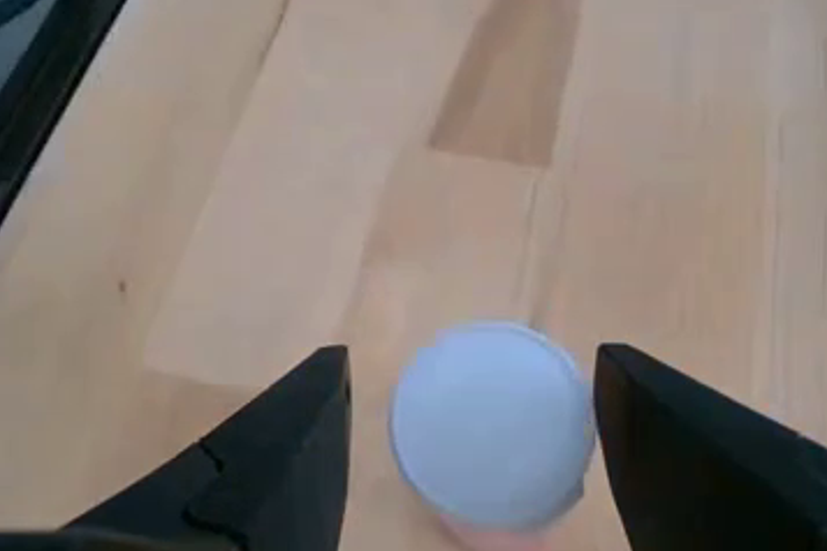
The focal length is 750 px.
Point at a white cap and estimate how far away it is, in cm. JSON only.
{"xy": [494, 410], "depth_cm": 9.7}
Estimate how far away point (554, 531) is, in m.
0.144
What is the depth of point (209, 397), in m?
0.163
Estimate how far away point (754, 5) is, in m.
0.201
